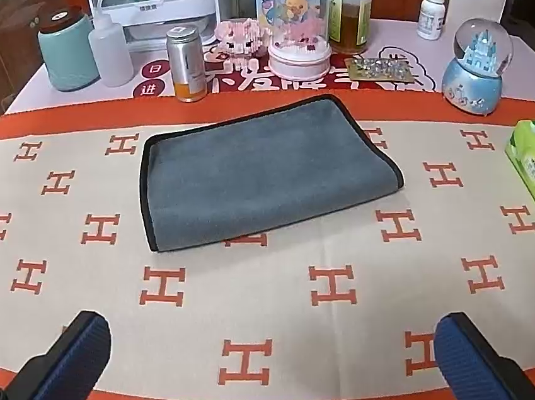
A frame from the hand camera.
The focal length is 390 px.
For someone facing the camera, would it be right to tell them the music-box dome is on their right compared to the teal jar?
=> no
From the camera's view, would pushing the music-box dome on its right side make it slide toward the teal jar?
=> yes
Assuming x increases rightward, does the blue snow globe have a larger x-coordinate than the image's centre pixel?
=> yes
In a Cartesian frame with y pointing up over the image, would subtracting the y of the oil bottle near x=350, y=4 from the y of the blue snow globe give a negative or positive number?
=> negative
Would the oil bottle near x=350, y=4 have a smaller row number than the blue snow globe in an image array where row 0 is the top?
=> yes
With the camera looking straight north, which compass direction, west or east, leads from the blue snow globe toward the oil bottle near x=350, y=4?
=> west
